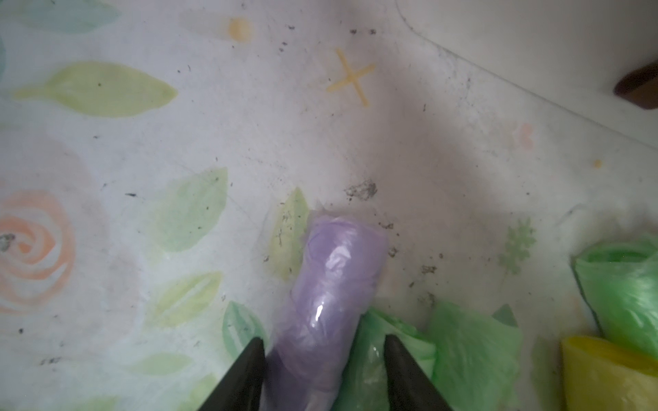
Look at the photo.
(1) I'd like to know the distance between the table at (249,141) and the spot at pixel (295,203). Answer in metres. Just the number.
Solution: 0.037
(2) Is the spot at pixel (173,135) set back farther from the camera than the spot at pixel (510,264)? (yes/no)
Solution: no
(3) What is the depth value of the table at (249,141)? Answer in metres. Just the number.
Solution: 0.117
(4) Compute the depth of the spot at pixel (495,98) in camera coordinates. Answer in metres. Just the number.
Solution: 0.145
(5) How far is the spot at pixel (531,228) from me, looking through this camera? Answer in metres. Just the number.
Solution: 0.146
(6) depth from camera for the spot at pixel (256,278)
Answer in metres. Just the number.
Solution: 0.115
